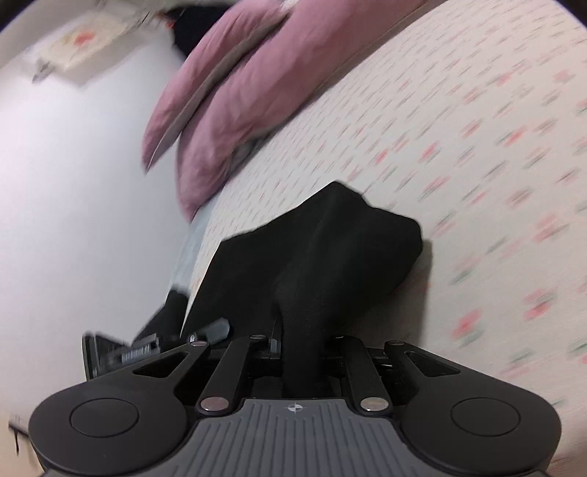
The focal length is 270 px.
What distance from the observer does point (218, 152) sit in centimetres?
68.7

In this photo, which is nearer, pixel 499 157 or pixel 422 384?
pixel 422 384

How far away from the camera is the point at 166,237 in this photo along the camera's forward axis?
1432mm

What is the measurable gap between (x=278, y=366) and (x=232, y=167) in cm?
76.8

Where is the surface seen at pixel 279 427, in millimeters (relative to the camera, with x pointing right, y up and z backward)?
(-4, -35, -52)

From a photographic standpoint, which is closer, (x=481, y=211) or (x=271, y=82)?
(x=481, y=211)

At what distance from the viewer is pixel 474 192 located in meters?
0.170

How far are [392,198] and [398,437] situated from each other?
225 mm

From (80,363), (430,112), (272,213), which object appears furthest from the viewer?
(80,363)

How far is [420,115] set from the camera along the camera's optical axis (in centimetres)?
24.6

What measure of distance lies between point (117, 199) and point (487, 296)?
5.355 feet

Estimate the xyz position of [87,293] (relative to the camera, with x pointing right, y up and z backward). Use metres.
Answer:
(-1.035, -0.149, -1.089)

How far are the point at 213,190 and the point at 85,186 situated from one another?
0.979m

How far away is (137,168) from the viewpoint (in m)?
1.385

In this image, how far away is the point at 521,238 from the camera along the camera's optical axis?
130 millimetres

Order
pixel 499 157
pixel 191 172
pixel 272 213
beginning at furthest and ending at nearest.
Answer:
pixel 191 172, pixel 272 213, pixel 499 157

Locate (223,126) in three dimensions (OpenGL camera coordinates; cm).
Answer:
(-18.3, 34.4, -62.6)

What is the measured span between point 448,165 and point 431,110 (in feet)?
0.289

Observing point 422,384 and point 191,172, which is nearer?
point 422,384

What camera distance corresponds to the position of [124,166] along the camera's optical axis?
133.3cm

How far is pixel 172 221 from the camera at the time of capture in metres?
1.473

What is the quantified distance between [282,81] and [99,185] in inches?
50.63

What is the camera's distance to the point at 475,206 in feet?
0.544
